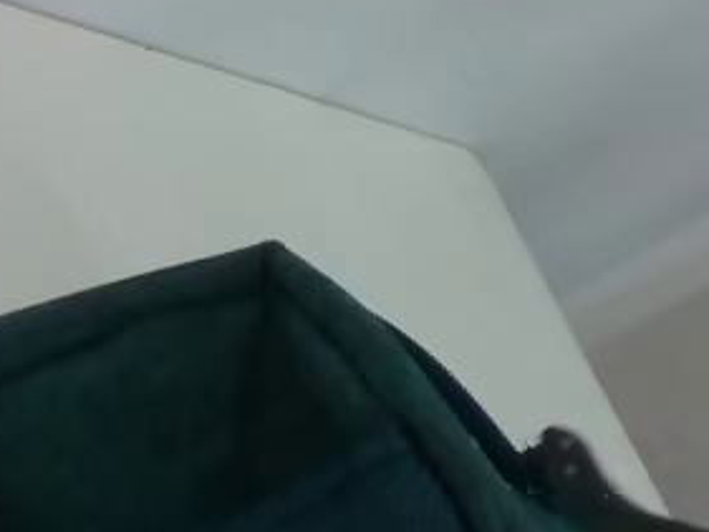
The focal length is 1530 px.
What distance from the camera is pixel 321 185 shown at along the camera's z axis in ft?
2.52

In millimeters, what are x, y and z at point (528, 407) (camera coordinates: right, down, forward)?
(96, 78, 851)

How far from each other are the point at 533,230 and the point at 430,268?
38.6 cm

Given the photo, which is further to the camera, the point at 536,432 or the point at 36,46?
the point at 536,432

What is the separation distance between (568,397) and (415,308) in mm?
163

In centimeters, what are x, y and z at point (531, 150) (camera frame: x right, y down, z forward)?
(11.7, -7.7, 103.5)

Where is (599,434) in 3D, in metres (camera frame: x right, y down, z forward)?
(0.145, 0.101, 0.921)

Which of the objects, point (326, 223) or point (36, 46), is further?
point (326, 223)

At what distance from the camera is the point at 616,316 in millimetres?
1608

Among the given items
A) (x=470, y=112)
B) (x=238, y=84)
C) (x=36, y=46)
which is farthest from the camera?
(x=470, y=112)

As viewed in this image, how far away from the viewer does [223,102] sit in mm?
718

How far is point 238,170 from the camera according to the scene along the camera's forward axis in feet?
2.29

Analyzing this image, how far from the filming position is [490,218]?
3.141 feet

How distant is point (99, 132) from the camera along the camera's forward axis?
60.9 centimetres

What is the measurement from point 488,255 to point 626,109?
18.4cm

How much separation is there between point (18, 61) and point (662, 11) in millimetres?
447

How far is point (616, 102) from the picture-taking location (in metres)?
1.02

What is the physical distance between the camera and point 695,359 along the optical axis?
1645mm

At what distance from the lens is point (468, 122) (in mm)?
944

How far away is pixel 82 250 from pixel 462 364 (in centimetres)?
30.1

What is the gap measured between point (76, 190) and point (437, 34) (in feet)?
0.94

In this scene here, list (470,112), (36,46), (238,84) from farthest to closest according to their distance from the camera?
(470,112), (238,84), (36,46)
